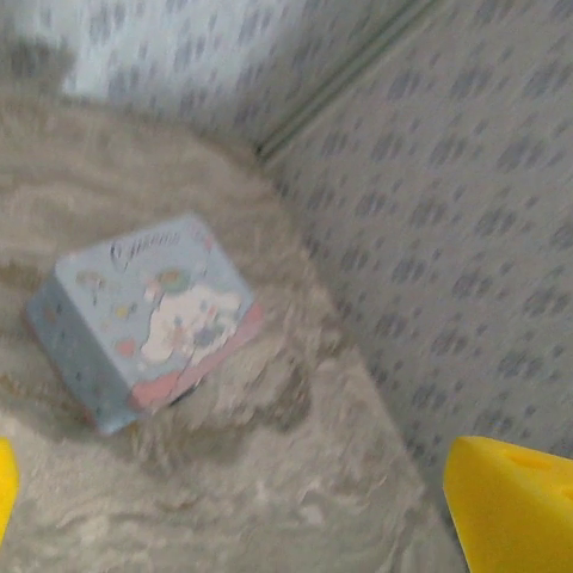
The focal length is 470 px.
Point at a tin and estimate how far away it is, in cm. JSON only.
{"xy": [147, 315], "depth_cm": 35.8}
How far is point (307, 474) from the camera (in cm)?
49.2
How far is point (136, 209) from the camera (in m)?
0.52
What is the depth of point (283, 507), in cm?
45.0
